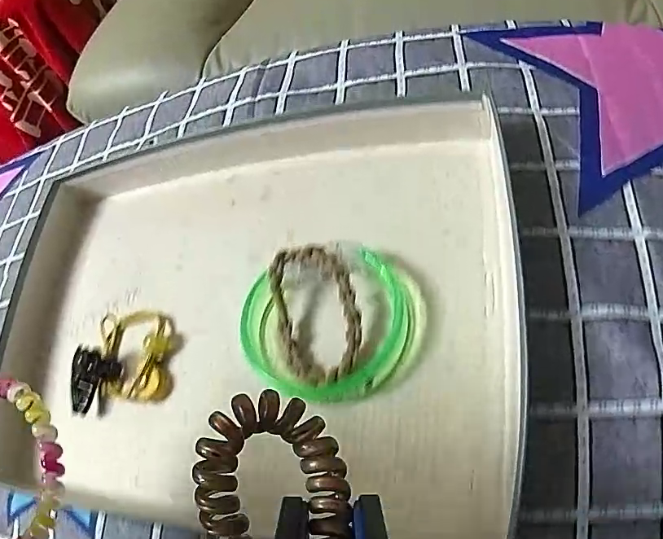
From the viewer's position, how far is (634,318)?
0.634ft

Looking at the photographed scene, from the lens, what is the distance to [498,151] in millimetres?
223

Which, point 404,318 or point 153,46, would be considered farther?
point 153,46

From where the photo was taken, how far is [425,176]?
0.259m

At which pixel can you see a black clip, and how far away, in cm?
[89,378], 24.7 cm

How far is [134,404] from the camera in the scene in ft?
0.801

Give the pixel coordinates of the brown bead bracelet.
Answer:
(270,467)

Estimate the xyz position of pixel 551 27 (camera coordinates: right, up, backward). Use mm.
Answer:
(147, 177, -296)

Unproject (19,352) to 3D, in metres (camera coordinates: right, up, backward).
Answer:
(-0.199, -0.043, -0.272)

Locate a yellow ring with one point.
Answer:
(150, 356)

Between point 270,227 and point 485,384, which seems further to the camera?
point 270,227

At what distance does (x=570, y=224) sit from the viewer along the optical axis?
0.736 feet

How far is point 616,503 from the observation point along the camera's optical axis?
6.30 inches

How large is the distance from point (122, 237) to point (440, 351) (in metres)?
0.215

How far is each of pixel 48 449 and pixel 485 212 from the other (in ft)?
0.714

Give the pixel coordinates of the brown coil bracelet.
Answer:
(221, 475)

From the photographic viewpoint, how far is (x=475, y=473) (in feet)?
0.599

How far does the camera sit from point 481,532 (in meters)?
0.166

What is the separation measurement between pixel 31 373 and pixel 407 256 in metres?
0.241

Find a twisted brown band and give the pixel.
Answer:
(319, 308)

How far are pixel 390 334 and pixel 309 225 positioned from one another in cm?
8.6

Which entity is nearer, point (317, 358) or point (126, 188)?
point (317, 358)
